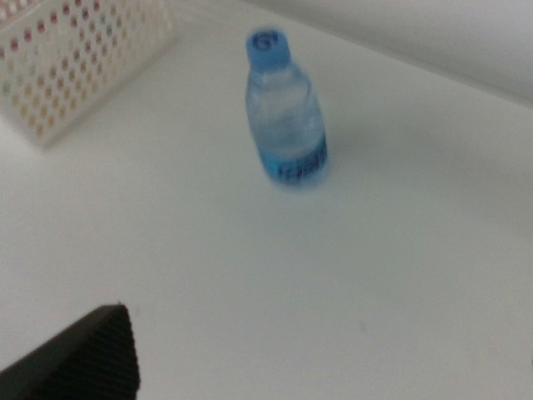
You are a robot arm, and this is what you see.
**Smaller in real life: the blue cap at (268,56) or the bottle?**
The blue cap

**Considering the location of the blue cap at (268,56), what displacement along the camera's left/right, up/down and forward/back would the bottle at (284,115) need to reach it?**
0.4 inches left, 1.4 inches up, 1.7 inches back

